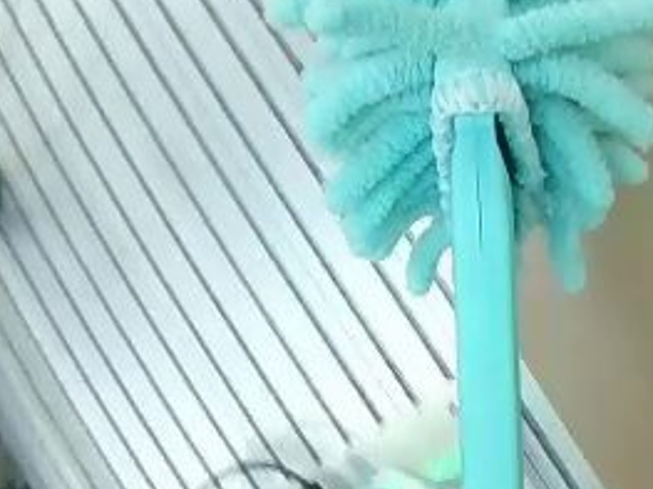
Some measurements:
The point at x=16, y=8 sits 72 centimeters from the camera.
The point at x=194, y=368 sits 69 centimeters from the camera.
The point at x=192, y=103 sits 64 centimeters from the camera.
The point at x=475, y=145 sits 13 centimeters from the camera.
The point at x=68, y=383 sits 76 centimeters from the camera.
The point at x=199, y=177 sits 65 centimeters from the camera.
